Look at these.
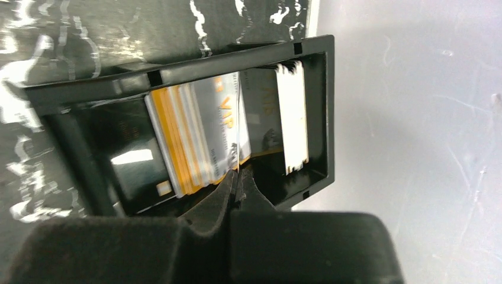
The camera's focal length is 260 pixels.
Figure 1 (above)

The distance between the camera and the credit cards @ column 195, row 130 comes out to 19.9 centimeters.
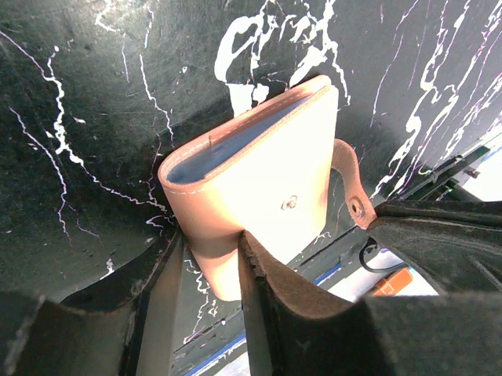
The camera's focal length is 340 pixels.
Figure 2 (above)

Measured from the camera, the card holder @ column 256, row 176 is 12.3 centimeters away.
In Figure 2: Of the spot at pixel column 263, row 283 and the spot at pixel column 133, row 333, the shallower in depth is the spot at pixel column 133, row 333.
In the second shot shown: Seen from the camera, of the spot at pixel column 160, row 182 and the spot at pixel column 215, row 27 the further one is the spot at pixel column 160, row 182.
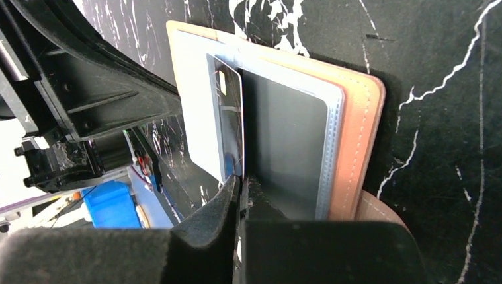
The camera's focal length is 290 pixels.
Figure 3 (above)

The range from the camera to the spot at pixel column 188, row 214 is 35.0 centimeters.
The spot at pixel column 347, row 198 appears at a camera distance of 10.4 centimeters.
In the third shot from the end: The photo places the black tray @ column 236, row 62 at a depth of 14.0 centimeters.
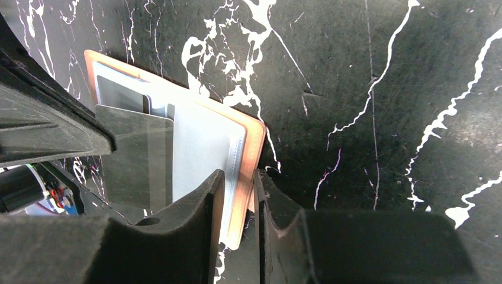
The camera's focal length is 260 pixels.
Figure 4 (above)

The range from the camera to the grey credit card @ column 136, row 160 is 18.6 centimeters.
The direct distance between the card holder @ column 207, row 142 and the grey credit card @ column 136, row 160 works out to 6.3 centimeters.
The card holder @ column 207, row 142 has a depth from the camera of 16.0 centimeters.
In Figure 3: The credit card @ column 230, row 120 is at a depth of 15.9 centimeters.
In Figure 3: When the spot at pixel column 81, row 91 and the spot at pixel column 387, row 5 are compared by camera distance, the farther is the spot at pixel column 81, row 91.
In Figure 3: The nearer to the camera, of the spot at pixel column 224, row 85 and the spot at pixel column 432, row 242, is the spot at pixel column 432, row 242.
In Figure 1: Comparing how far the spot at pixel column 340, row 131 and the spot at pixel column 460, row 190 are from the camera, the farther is the spot at pixel column 340, row 131.
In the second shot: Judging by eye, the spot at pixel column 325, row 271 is 36.7 centimeters from the camera.
